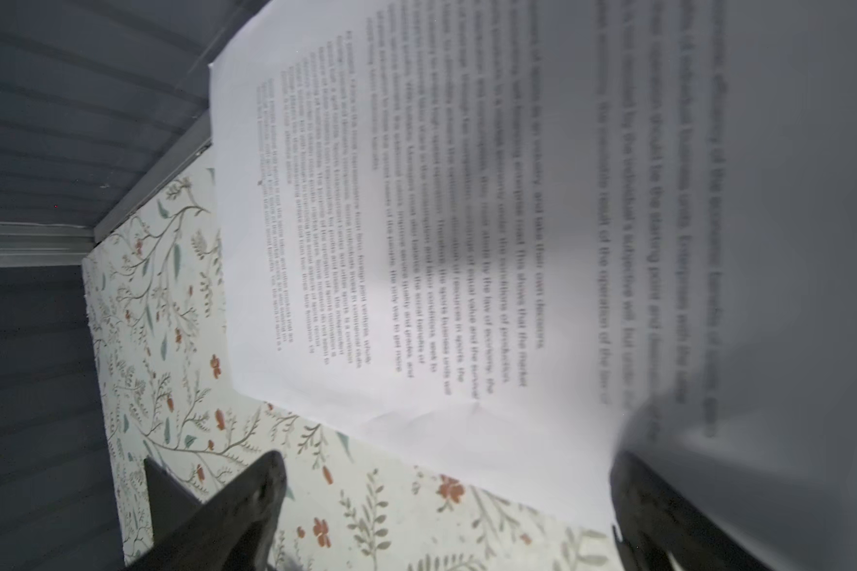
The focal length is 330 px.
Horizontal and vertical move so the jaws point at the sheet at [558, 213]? 3.5 cm right; 6.0 cm up.
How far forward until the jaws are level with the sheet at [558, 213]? 3.8 cm.
